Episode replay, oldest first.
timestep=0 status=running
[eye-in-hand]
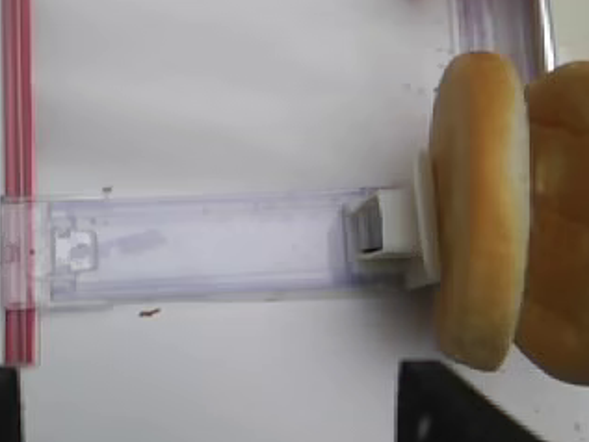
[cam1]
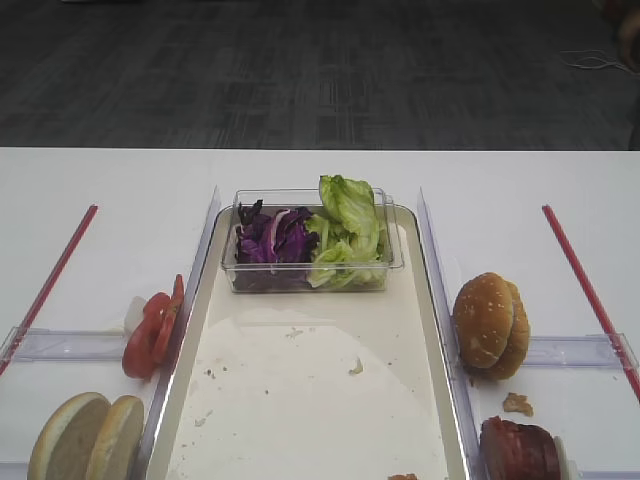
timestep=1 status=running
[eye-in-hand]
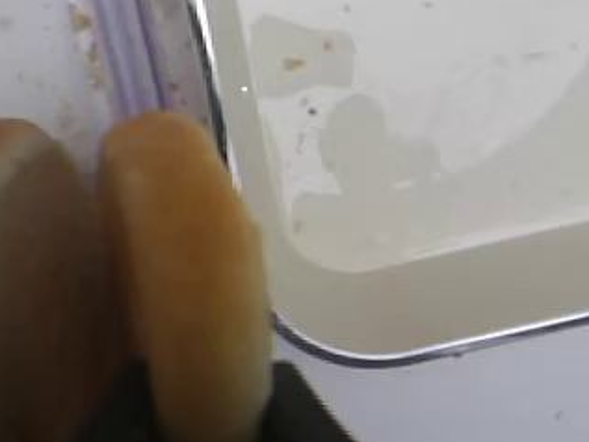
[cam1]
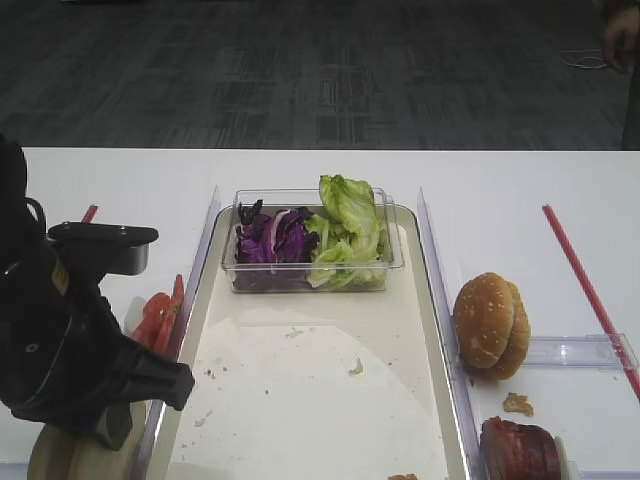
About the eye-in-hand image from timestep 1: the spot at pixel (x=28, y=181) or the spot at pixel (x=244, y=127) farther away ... the spot at pixel (x=244, y=127)
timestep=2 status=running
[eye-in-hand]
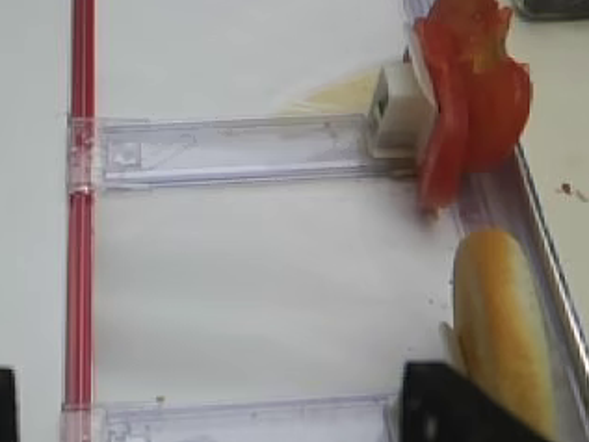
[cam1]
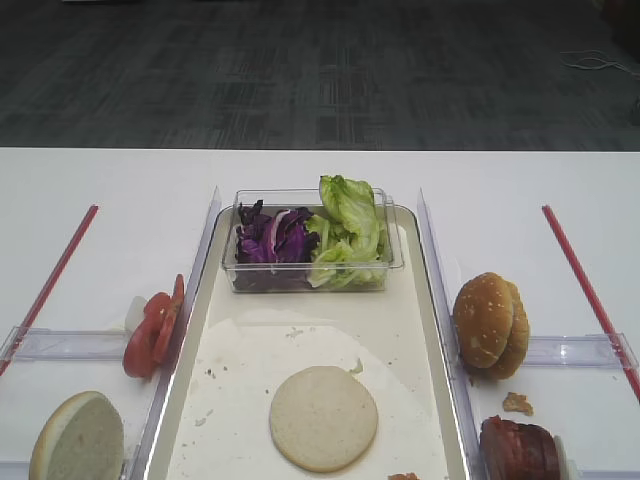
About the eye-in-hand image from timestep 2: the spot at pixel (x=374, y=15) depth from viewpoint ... 0.456 metres
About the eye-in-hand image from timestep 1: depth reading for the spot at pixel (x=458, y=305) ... 0.200 metres
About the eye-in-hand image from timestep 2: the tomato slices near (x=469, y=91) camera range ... 0.373 metres
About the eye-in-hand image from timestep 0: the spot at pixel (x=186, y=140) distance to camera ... 0.322 metres
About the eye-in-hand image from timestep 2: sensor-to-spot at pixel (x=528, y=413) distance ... 0.251 metres
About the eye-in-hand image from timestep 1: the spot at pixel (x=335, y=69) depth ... 0.190 metres
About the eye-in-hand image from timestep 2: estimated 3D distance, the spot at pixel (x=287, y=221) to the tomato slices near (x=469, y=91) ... 0.090 metres
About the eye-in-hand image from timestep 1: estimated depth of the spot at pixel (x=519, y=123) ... 0.203 metres
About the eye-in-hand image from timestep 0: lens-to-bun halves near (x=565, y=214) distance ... 0.270 metres
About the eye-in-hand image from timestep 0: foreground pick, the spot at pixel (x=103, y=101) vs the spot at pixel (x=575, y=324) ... the spot at pixel (x=575, y=324)
